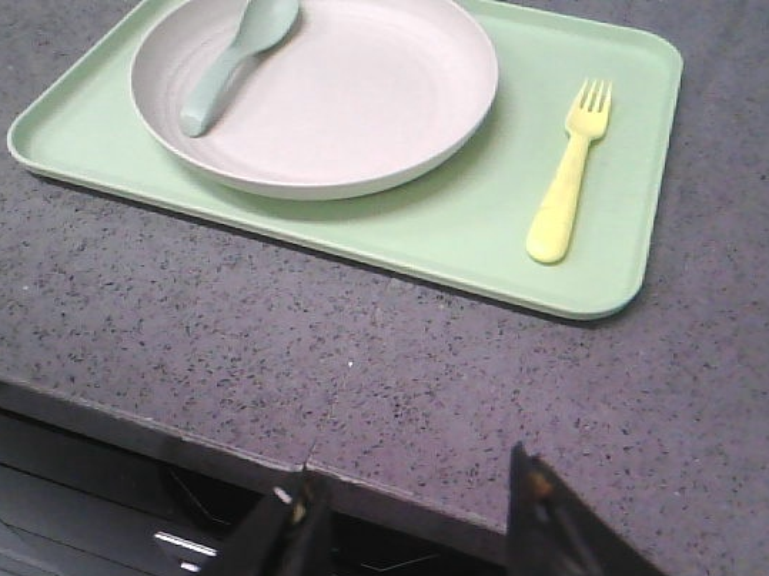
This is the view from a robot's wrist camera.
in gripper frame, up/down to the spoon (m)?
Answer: Up 0.045 metres.
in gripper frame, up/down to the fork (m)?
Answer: Up 0.039 metres.
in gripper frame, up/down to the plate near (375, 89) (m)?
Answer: Up 0.054 metres.
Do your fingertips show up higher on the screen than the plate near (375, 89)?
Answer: No.
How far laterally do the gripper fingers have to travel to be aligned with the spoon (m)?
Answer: Left 0.127 metres.
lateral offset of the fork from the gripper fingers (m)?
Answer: Right 0.114 metres.
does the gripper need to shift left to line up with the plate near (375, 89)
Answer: Yes.
